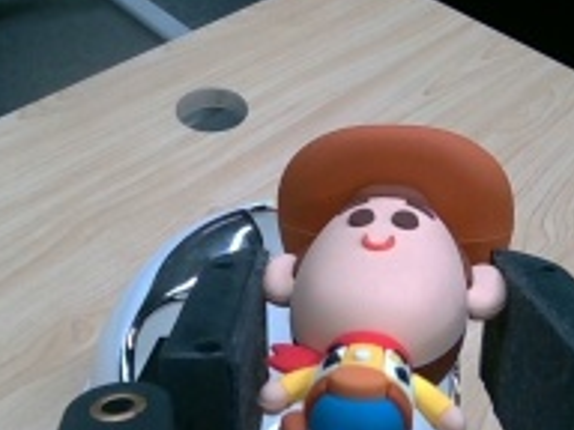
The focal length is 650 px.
Question: Report the depth value at pixel x=219, y=144. I need it in meters. Digits only.
Answer: 0.433

Question: Which is further off, pixel x=204, y=147 or pixel x=13, y=306?
Answer: pixel x=204, y=147

Question: How far is pixel x=165, y=111 from me, looking through this camera? I need it in meters. Digits only.
Answer: 0.453

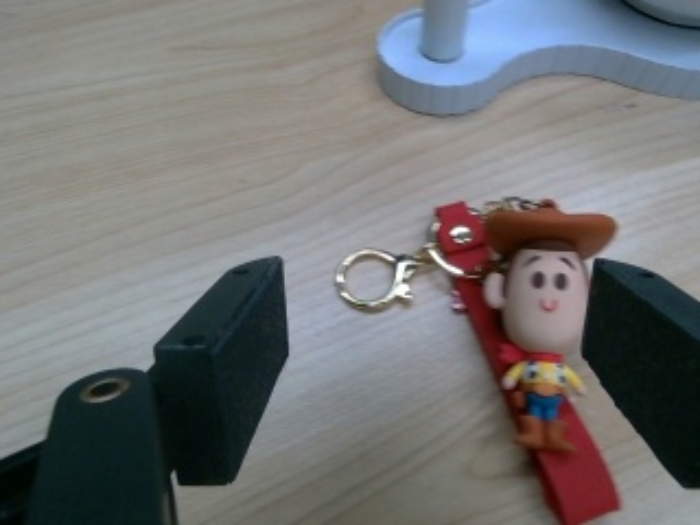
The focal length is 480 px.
Question: Report the depth value at pixel x=445, y=215. I need it in meters. Digits only.
Answer: 0.170

Question: Which is further off, pixel x=403, y=407 or pixel x=681, y=187?
Answer: pixel x=681, y=187

Question: How far is pixel x=18, y=407 from me, looking through this camera? I need it in meters. Digits only.
Answer: 0.153

